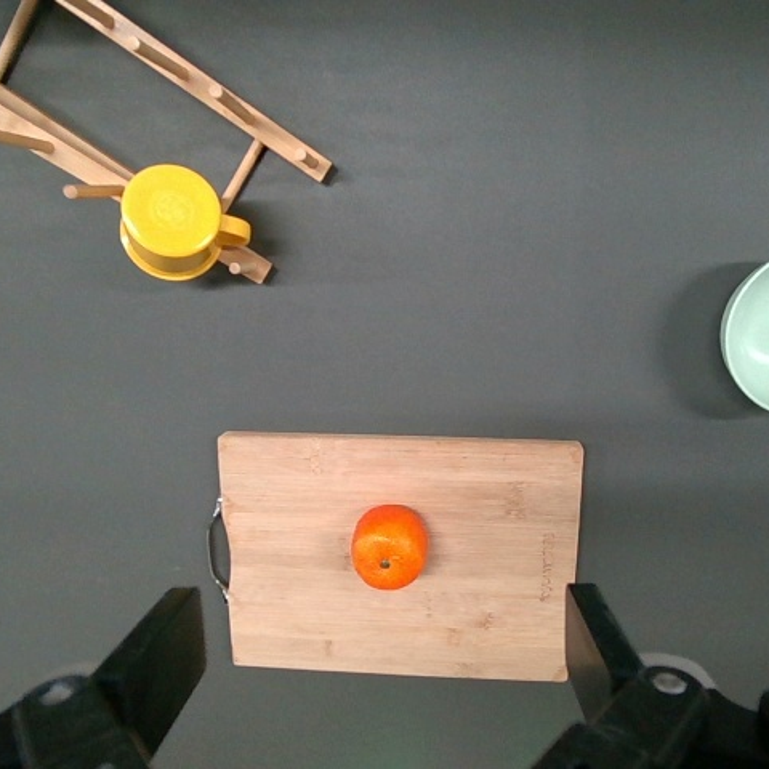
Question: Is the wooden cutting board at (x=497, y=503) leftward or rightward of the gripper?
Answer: right

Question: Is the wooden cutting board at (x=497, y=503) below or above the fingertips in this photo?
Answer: above

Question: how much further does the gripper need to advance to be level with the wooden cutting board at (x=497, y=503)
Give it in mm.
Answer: 394 mm

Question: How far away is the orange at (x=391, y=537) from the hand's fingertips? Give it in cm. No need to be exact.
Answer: 36 cm

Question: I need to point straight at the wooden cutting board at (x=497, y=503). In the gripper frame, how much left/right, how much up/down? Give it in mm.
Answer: 74 mm right / 74 mm down

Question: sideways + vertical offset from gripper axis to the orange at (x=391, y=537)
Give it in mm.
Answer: 19 mm left / 91 mm down

